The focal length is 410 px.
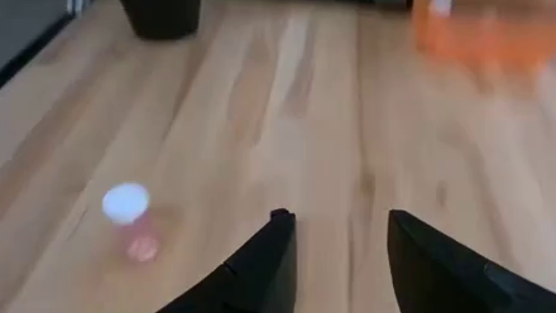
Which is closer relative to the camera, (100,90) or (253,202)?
(253,202)

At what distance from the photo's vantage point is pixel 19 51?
490 mm

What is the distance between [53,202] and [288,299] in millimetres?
306

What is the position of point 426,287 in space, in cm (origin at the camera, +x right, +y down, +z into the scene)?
(2.9, 2.5, 7.7)

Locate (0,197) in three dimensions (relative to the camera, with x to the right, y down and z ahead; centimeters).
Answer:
(-21.7, 3.2, 34.2)

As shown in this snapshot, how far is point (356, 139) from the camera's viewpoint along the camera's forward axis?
1.328 feet

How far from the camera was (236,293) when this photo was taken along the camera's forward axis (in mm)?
66

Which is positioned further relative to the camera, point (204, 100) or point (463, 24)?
point (463, 24)

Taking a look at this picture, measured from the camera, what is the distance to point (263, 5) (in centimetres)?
61.1

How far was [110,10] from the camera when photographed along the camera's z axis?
0.577 metres

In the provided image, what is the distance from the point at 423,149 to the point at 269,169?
15.4 cm

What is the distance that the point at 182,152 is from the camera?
38.4 centimetres

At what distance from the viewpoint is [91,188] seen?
35.0 centimetres

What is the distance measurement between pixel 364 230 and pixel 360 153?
8.9cm

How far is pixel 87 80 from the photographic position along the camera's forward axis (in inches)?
18.06

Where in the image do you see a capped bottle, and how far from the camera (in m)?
(132,222), 0.263 m

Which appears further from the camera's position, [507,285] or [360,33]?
[360,33]

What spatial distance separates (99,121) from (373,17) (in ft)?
1.323
